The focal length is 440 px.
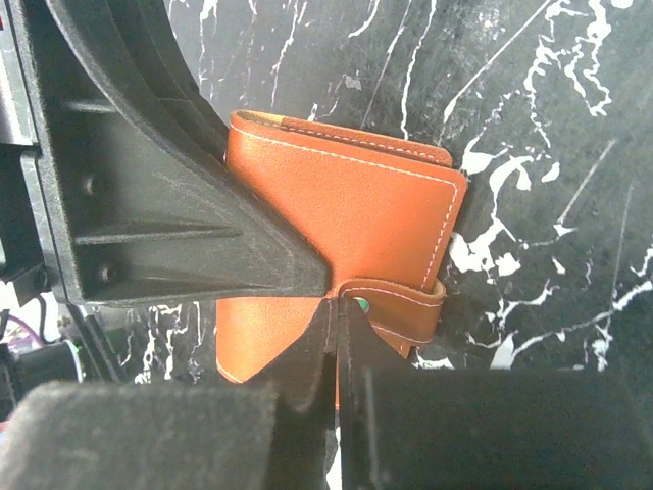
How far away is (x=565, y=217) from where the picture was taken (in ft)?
0.398

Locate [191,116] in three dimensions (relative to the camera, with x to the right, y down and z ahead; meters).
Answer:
(-0.045, -0.043, 0.151)

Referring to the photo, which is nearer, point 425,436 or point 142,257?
point 425,436

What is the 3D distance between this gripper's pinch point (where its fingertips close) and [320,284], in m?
0.006

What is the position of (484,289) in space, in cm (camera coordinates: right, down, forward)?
(5.2, 1.5, 14.3)

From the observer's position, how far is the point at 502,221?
135mm

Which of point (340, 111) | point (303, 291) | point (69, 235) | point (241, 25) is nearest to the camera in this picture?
point (69, 235)

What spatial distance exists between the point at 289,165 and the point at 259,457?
0.114 metres

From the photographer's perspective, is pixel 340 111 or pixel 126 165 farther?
pixel 340 111

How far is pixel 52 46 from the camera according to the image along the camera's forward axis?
4.57 inches

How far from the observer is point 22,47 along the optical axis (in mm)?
111

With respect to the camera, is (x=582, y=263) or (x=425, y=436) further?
(x=582, y=263)

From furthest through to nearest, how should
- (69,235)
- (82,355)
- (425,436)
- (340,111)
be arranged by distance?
(82,355) → (340,111) → (69,235) → (425,436)

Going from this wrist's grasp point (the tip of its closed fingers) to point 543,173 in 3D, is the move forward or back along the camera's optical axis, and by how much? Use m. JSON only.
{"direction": "back", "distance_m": 0.025}

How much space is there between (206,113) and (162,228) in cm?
4.4

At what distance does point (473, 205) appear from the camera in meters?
0.141

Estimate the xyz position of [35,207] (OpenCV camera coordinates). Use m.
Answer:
(-0.083, -0.011, 0.128)

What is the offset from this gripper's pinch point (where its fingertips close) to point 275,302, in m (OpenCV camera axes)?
(-0.017, 0.002, 0.012)

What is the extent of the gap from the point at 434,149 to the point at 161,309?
267mm

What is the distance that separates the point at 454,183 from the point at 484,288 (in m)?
0.036

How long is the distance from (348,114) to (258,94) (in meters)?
0.061

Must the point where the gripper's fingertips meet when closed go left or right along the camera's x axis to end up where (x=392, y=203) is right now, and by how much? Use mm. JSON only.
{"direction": "right", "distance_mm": 22}

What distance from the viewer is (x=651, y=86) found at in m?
0.103

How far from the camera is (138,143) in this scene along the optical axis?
133 millimetres

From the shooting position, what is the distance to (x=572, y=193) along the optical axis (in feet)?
0.390

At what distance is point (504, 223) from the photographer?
135 mm

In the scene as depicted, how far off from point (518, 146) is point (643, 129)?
0.031 m
